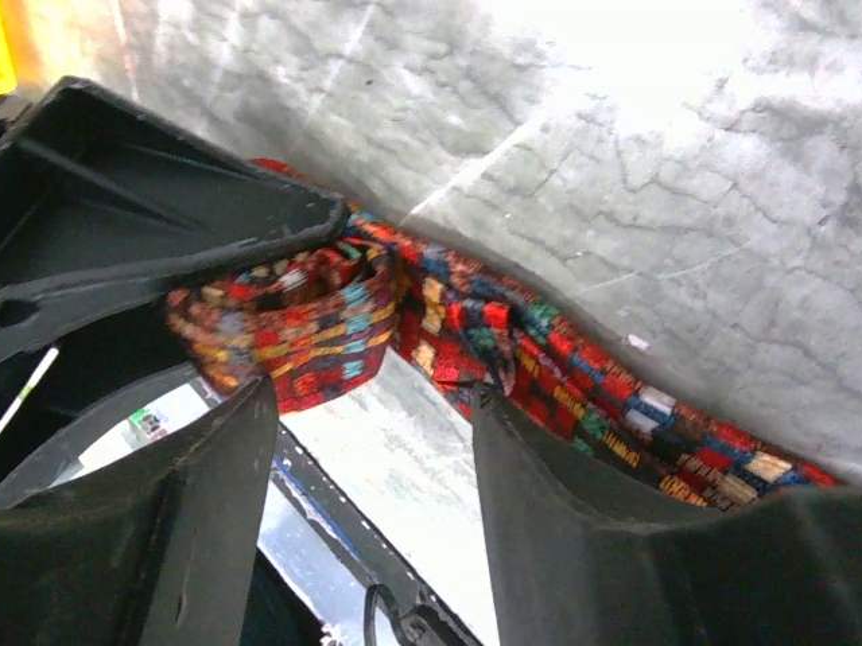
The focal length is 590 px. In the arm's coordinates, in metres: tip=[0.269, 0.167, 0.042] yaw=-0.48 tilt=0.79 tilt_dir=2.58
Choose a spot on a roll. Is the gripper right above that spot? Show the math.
Roll: pixel (284, 323)
Spot straight below the gripper: (438, 341)
Error right in the image ≈ -0.019 m
Error up in the image ≈ 0.019 m
Image right, in the arm's axes = (cos(yaw), sin(yaw)) = (cos(-0.48), sin(-0.48)) = (0.887, -0.462)
Image up, in the arm's axes = (-sin(yaw), cos(yaw)) = (0.462, 0.887)
Move = error right * image right + error up * image up = -0.019 * (0.887, -0.462) + 0.019 * (0.462, 0.887) = (-0.008, 0.026) m
Target = tip + move = (0.269, 0.167) + (-0.008, 0.026) = (0.261, 0.193) m
Distance to move = sqrt((-0.008)^2 + 0.026^2) = 0.027 m
Lined up (within 0.02 m)? 0.027 >= 0.02, so no
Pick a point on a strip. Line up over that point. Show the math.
Strip: pixel (608, 404)
Spot straight below the gripper: (438, 341)
Error right in the image ≈ 0.048 m
Error up in the image ≈ 0.015 m (measured in the arm's xy plane; from this camera angle, the point appears below the landing spot)
Image right, in the arm's axes = (cos(yaw), sin(yaw)) = (cos(-0.48), sin(-0.48)) = (0.887, -0.462)
Image up, in the arm's axes = (-sin(yaw), cos(yaw)) = (0.462, 0.887)
Move = error right * image right + error up * image up = 0.048 * (0.887, -0.462) + 0.015 * (0.462, 0.887) = (0.050, -0.009) m
Target = tip + move = (0.269, 0.167) + (0.050, -0.009) = (0.319, 0.158) m
Distance to move = sqrt(0.050^2 + (-0.009)^2) = 0.051 m
Already lined up (within 0.02 m)? 0.051 >= 0.02, so no
